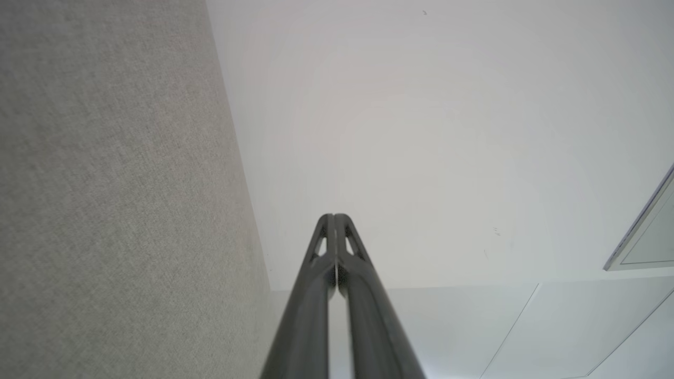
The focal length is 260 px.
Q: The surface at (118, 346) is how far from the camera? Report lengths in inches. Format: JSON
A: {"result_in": 6.6}
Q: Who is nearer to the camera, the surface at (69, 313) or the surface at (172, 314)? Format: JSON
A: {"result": "surface at (69, 313)"}
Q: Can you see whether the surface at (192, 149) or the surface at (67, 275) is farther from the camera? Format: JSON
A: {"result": "surface at (192, 149)"}
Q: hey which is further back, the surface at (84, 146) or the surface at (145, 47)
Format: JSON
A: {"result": "surface at (145, 47)"}
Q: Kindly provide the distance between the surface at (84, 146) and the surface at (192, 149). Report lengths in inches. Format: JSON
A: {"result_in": 4.6}
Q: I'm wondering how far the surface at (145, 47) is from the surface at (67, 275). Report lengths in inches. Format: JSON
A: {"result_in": 6.8}
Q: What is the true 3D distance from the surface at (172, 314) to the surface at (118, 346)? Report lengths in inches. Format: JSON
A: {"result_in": 2.2}
